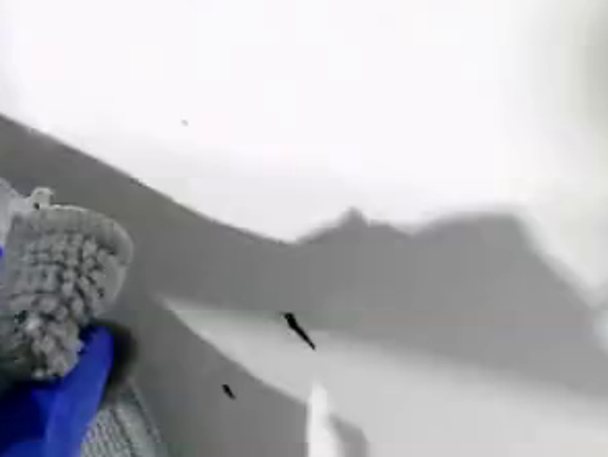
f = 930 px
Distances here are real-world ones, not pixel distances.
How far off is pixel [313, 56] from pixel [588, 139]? Approx. 1.7 in
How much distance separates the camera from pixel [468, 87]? Approx. 5.8 in
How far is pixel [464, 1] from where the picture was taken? Approx. 5.6 in
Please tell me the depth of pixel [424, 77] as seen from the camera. Approx. 5.8 in
